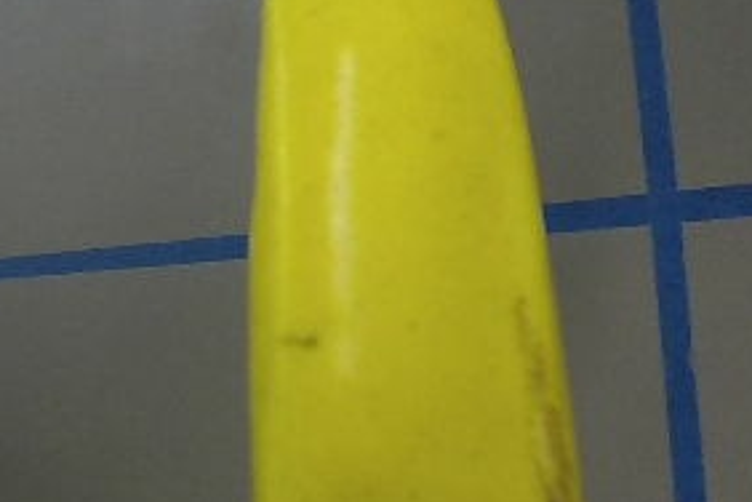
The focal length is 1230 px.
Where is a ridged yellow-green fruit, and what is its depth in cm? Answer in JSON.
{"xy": [414, 460], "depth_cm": 14.4}
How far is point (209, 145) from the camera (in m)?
0.51
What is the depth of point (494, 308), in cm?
15.1
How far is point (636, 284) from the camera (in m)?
0.39
